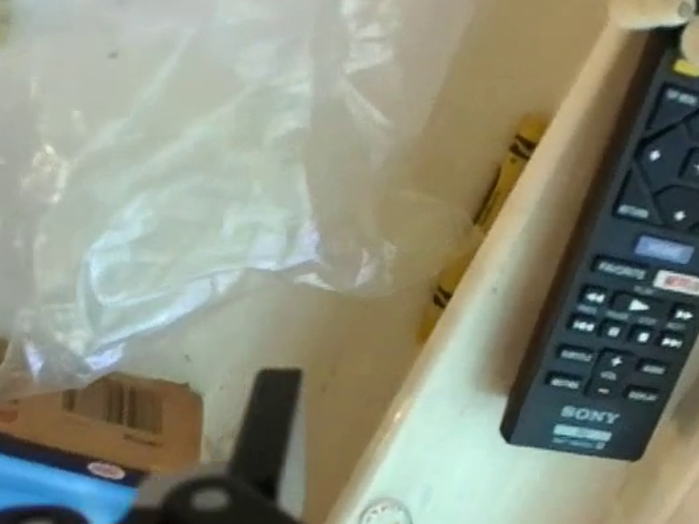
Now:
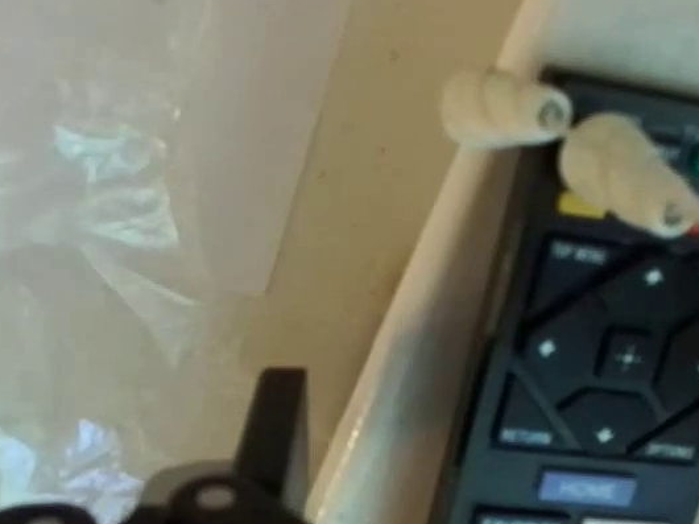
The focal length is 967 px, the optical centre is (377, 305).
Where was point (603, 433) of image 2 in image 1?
[678, 214]
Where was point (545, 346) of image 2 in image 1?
[653, 154]
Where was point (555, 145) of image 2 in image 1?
[681, 28]
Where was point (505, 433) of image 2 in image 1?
[621, 208]
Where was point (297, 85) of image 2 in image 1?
out of view
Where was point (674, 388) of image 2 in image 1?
out of view
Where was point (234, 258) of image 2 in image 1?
[405, 107]
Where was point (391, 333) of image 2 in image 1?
[547, 147]
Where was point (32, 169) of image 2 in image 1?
[280, 30]
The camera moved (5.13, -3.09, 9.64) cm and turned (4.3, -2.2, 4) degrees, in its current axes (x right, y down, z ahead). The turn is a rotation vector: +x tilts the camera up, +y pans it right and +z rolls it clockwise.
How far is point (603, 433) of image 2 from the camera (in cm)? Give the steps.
Same point in image 1: (678, 214)
Lens distortion: small
Without the rotation = (678, 214) rotated by (-4.3, 2.2, -4) degrees = (713, 264)
Disparity in y = 264 - 433 = -169 px
Pixels from centre = 264 - 305 = -41 px
Depth = (focal length · move down - pixels from centre · move ahead) / disparity = (967 · (-3.09) - (-41) · 9.64) / (-169) = (-2988.03 - (-395.24)) / (-169) = -2592.79 / (-169) = 15.3 cm
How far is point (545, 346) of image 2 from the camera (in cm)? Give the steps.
Same point in image 1: (653, 154)
Lens distortion: small
Without the rotation = (653, 154) rotated by (-4.3, 2.2, -4) degrees = (682, 206)
Disparity in y = 206 - 346 = -140 px
Pixels from centre = 206 - 305 = -99 px
Depth = (focal length · move down - pixels from centre · move ahead) / disparity = (967 · (-3.09) - (-99) · 9.64) / (-140) = (-2988.03 - (-954.36)) / (-140) = -2033.67 / (-140) = 14.5 cm
